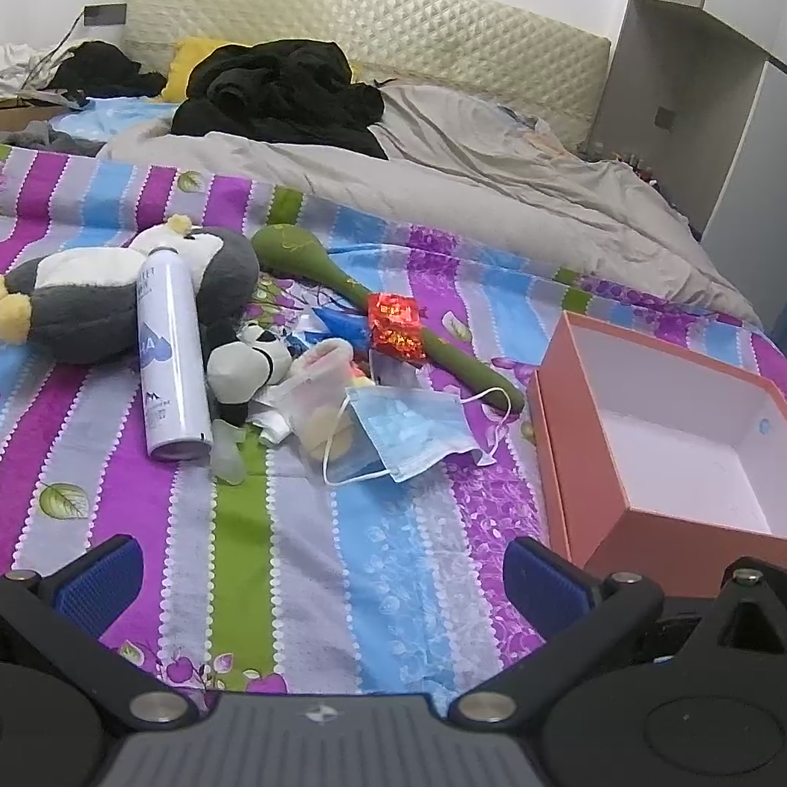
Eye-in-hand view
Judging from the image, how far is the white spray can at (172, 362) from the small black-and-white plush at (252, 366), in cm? 8 cm
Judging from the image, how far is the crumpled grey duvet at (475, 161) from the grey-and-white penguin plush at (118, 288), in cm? 92 cm
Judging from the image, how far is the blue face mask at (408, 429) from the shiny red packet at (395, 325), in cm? 13 cm
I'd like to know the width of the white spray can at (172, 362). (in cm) Around 6 cm, I'd say.
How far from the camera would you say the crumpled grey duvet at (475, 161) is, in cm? Its depth is about 112 cm.
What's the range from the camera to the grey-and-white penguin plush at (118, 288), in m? 0.53 m or so.
